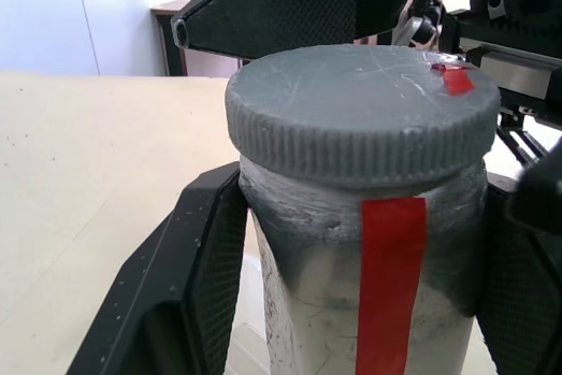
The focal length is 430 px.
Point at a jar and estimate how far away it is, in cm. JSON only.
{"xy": [354, 289], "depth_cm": 6.9}
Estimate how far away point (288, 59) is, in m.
0.085
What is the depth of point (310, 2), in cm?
10.1
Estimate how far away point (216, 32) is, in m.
0.092
